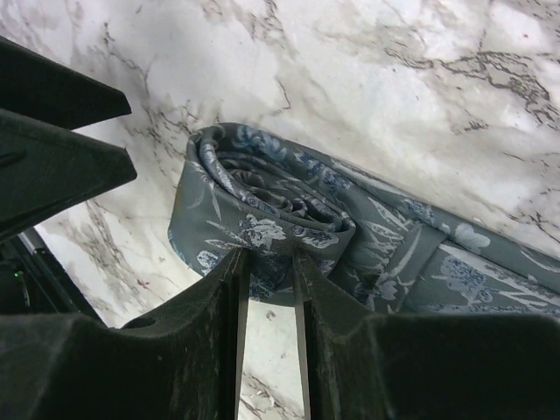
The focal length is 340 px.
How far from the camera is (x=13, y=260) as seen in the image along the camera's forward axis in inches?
13.77

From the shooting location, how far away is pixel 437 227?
0.136 metres

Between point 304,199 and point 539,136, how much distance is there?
0.297ft

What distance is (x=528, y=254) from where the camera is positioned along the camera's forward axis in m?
0.122

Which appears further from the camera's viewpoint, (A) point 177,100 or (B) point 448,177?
(A) point 177,100

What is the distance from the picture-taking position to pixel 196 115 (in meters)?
0.204

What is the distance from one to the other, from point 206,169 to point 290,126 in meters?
0.054

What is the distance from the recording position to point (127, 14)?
0.221 meters

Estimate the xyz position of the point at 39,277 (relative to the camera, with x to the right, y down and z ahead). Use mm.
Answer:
(-246, 66, 344)

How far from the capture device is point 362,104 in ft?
0.499

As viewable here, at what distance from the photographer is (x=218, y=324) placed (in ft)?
0.281

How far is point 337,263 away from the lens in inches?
6.16

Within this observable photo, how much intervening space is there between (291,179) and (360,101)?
46 mm

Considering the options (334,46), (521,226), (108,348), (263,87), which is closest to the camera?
(108,348)

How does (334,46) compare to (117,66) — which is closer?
(334,46)

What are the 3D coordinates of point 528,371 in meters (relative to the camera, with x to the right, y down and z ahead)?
(0.021, 0.014, 0.029)

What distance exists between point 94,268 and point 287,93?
23.4 cm
